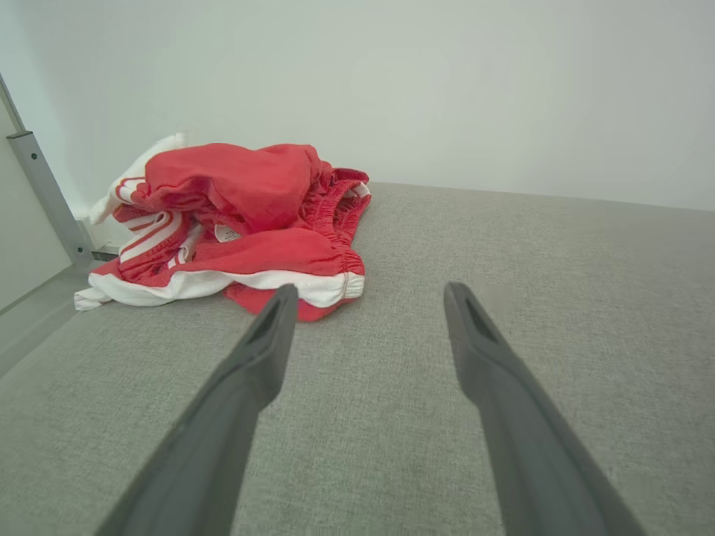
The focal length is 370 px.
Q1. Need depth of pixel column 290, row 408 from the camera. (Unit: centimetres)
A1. 20.7 cm

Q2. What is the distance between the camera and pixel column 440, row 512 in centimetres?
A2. 16.1 cm

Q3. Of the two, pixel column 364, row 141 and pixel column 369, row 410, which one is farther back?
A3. pixel column 364, row 141

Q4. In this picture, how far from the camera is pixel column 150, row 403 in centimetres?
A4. 21.6 cm

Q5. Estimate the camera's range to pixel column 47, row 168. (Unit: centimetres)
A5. 73.5 cm

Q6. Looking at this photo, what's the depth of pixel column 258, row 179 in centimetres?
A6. 29.4 cm

